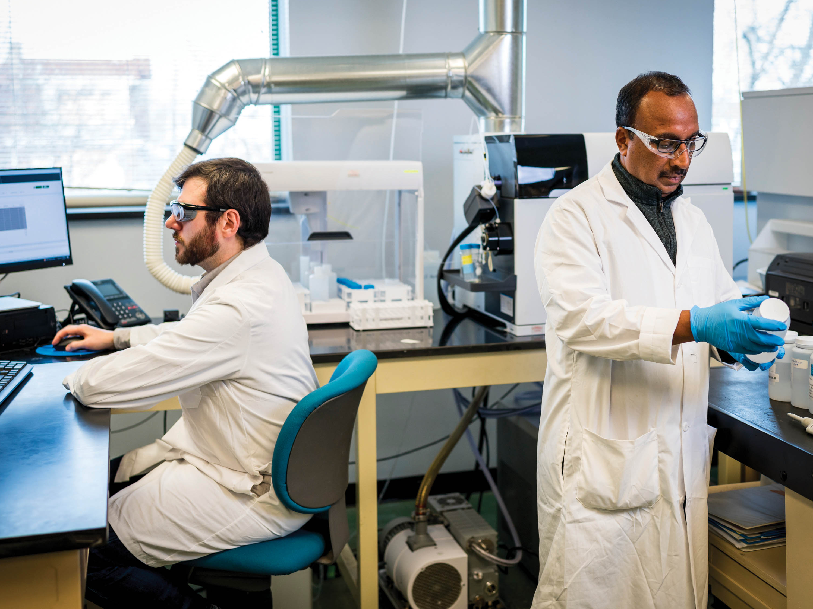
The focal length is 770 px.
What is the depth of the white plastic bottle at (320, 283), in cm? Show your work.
Edge pixels: (323, 264), (323, 301)
Physical size: about 12.1 cm
Size in the image = 301 - 264 = 37 px
Depth = focal length * physical size / size in the image = 770 * 12.1 / 37 = 251.8 cm
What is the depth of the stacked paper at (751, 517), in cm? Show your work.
Edge pixels: (708, 517), (785, 517)
Physical size: about 17.1 cm
Size in the image = 785 - 708 = 77 px
Depth = focal length * physical size / size in the image = 770 * 17.1 / 77 = 171.0 cm
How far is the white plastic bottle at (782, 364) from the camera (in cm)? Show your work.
Edge pixels: (786, 330), (779, 401)
Physical size: about 15.4 cm
Size in the image = sqrt((786 - 779)^2 + (401 - 330)^2) = 71 px
Depth = focal length * physical size / size in the image = 770 * 15.4 / 71 = 167.0 cm
